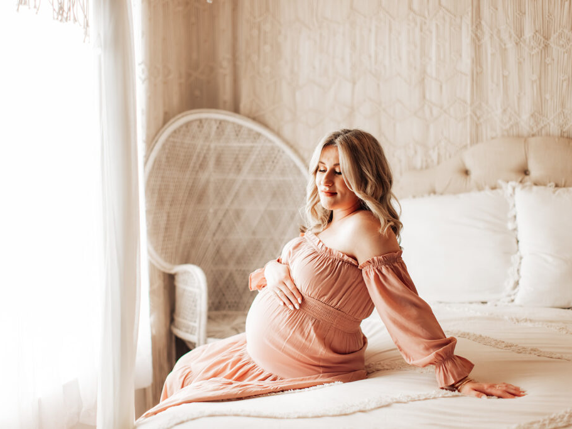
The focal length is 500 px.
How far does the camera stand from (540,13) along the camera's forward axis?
229 centimetres

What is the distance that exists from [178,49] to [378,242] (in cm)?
177

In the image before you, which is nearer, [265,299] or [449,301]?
[265,299]

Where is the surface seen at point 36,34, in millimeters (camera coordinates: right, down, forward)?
(-734, -527, 1472)

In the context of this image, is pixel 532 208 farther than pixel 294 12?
No

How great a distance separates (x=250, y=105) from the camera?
2.71 metres

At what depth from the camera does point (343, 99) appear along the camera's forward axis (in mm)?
2587

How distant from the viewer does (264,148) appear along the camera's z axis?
266 cm

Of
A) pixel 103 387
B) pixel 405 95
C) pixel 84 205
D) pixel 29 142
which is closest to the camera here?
pixel 103 387

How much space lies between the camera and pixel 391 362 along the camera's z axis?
57.5 inches

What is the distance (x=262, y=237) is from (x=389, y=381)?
150cm

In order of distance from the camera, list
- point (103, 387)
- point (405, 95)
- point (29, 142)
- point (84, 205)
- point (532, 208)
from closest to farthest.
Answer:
point (103, 387) → point (29, 142) → point (84, 205) → point (532, 208) → point (405, 95)

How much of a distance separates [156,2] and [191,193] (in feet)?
3.05

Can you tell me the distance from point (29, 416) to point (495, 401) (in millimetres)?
1235

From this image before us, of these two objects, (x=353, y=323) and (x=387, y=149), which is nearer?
(x=353, y=323)

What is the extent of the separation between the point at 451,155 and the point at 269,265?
137cm

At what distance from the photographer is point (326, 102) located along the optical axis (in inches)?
103

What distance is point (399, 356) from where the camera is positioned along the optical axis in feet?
4.91

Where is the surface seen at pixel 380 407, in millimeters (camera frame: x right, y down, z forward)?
(211, 433, 1119)

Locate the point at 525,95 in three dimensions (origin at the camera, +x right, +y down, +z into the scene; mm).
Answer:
(1126, -557, 2343)

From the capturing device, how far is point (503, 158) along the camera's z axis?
2.33m

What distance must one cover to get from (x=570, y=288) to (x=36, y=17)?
6.82 ft

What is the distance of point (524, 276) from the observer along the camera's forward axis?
203cm
